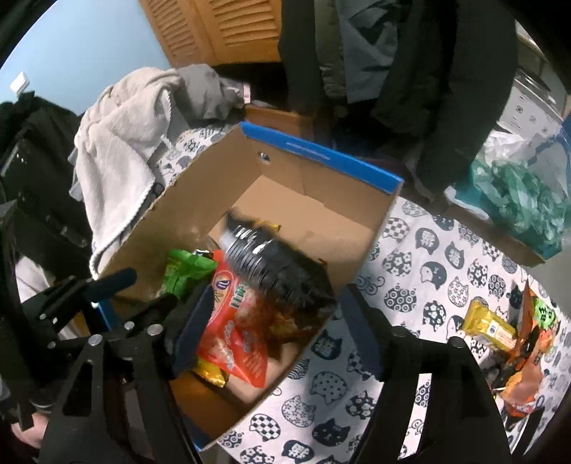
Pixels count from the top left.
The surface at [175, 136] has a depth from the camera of 0.47 metres.
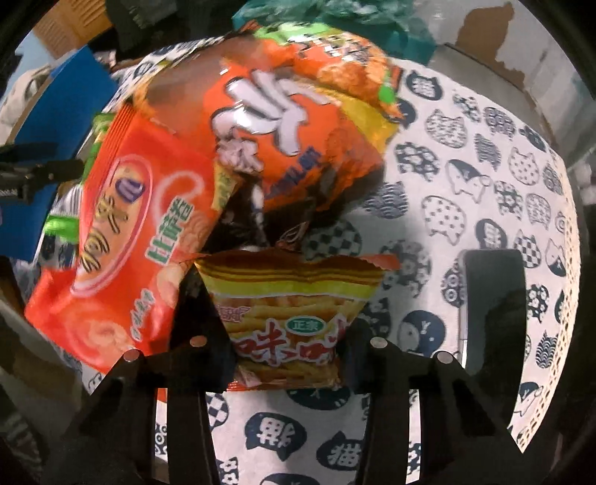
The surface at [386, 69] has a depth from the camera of 0.12 metres.
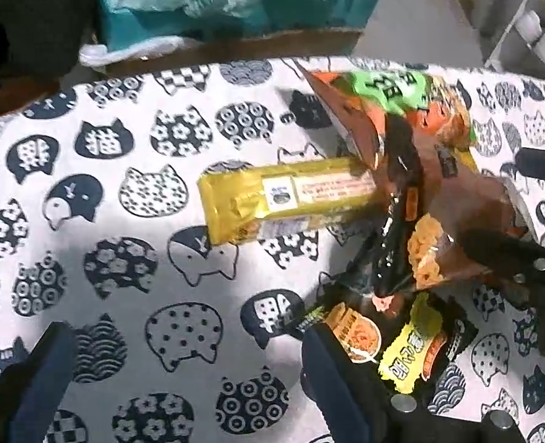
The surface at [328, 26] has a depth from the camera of 0.42 metres.
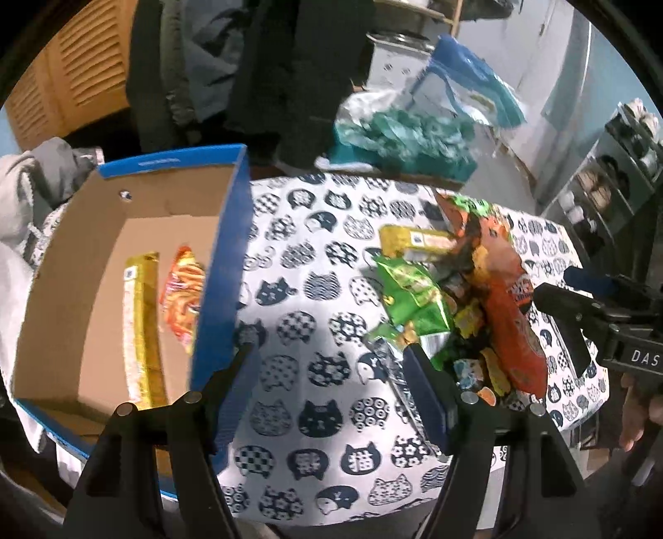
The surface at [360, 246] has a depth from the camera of 0.31 metres.
